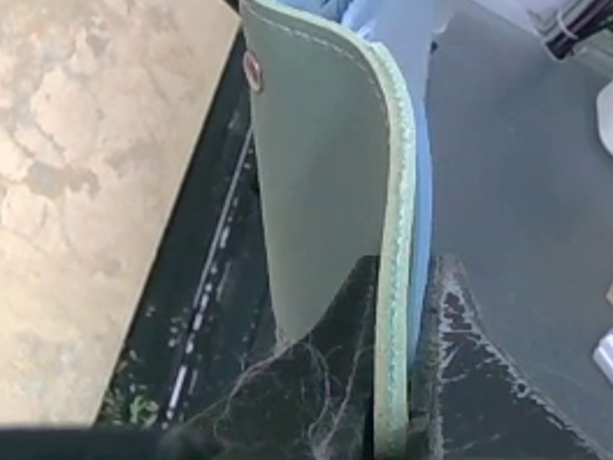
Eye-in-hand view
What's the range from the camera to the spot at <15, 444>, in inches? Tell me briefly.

The spot at <15, 444> appears at a camera distance of 1.4 in.

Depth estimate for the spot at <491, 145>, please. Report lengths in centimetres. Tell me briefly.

From the viewpoint of this photo, the spot at <491, 145> is 85.4 cm away.

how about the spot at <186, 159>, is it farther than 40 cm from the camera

yes

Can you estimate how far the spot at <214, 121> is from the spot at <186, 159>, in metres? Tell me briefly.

The distance of the spot at <186, 159> from the spot at <214, 121> is about 0.045 m.

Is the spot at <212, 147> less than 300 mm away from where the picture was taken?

no

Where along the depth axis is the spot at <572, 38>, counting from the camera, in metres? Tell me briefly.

Along the camera's viewing axis, the spot at <572, 38> is 0.971 m out.

